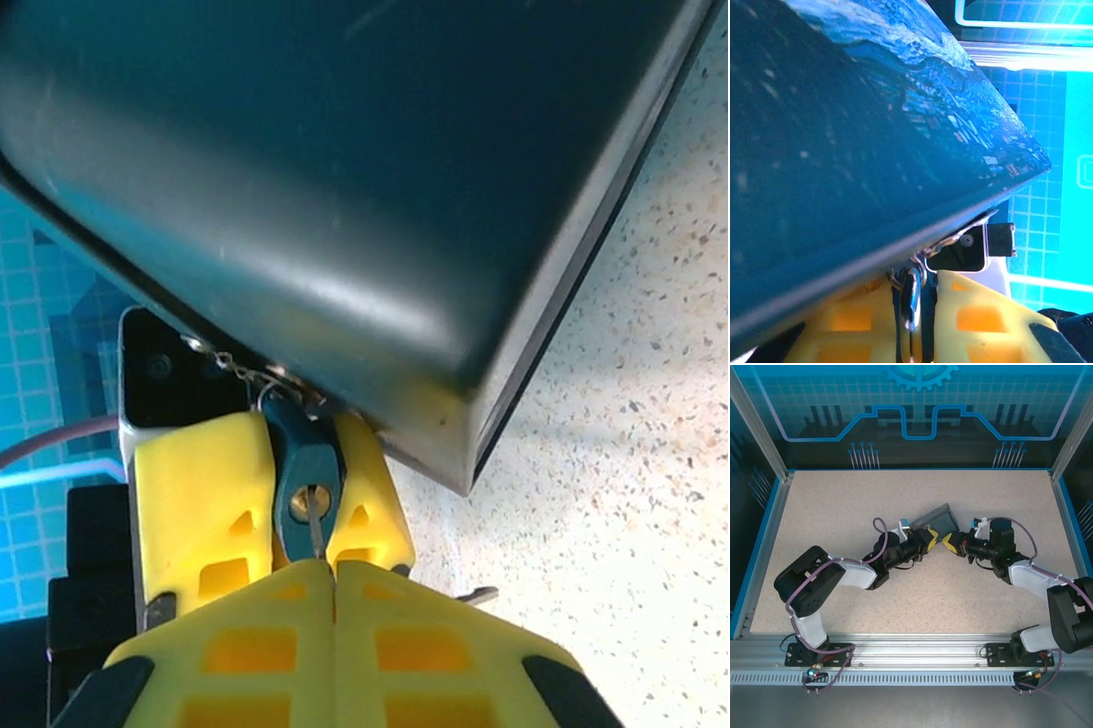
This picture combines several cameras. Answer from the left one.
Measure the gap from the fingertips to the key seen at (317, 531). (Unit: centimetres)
2.3 cm

